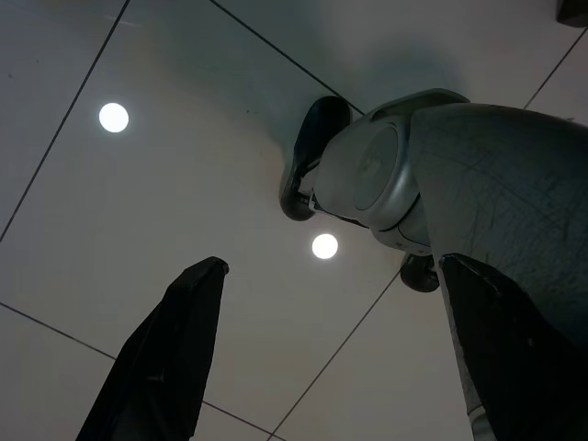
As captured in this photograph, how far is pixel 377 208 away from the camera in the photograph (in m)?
0.222

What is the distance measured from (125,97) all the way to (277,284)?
1.223ft

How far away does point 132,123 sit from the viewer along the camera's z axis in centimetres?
55.8

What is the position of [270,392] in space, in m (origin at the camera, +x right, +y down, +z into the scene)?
(-0.050, 0.316, 0.683)

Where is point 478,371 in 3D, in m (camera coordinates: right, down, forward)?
(0.043, 0.036, 0.088)

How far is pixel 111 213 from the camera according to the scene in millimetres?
583

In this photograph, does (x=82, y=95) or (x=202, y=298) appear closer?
(x=202, y=298)

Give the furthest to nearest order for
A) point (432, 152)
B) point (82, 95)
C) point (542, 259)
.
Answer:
point (82, 95) → point (432, 152) → point (542, 259)

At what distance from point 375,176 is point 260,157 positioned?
38.5 centimetres

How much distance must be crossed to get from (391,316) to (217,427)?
0.367 m

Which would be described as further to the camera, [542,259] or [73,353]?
[73,353]

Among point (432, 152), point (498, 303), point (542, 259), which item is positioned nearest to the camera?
point (498, 303)

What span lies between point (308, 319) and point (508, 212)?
572 millimetres

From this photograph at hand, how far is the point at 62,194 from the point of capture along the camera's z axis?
56.6 centimetres

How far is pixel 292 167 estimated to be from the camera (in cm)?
57.4

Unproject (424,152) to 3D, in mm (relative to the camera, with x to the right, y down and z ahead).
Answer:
(62, -33, 185)

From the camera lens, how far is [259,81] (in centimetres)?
56.3

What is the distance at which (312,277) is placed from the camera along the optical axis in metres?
0.647

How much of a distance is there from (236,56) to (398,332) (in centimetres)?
53.8

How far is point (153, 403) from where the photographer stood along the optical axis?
67 millimetres

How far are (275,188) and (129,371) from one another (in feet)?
1.784

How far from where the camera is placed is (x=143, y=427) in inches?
2.60

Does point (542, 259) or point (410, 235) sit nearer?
point (542, 259)
